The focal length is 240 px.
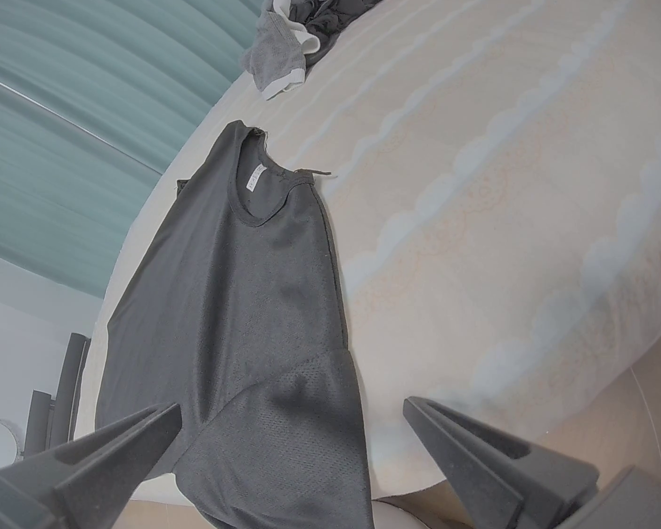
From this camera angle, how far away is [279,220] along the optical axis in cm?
18.9

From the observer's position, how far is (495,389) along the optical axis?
7.7 centimetres

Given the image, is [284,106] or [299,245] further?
[284,106]

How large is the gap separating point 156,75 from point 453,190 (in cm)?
177.7

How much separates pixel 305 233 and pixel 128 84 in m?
1.777

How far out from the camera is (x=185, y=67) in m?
1.066

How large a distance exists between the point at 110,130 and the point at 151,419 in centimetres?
192.8

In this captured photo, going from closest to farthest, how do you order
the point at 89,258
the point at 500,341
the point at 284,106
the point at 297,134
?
the point at 500,341
the point at 297,134
the point at 284,106
the point at 89,258

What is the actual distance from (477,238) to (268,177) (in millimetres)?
200

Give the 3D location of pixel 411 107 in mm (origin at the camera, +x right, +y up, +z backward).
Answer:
(62, 113, -161)

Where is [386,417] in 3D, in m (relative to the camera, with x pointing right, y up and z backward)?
(0.026, -0.063, -0.092)

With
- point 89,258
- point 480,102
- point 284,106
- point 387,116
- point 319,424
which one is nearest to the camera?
point 319,424

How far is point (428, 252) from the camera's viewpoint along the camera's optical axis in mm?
112

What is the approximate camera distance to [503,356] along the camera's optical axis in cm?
8.0

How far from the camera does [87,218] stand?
1344 mm

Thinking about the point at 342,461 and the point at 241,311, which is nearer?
the point at 342,461

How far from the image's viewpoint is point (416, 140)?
14.5cm

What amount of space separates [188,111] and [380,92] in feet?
5.343

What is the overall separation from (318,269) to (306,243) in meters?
0.024

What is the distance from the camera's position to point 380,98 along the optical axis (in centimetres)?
18.8

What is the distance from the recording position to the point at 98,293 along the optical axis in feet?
5.981

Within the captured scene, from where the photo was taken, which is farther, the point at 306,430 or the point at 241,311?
the point at 241,311

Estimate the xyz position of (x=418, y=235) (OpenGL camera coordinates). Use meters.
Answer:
(0.043, 0.014, -0.119)
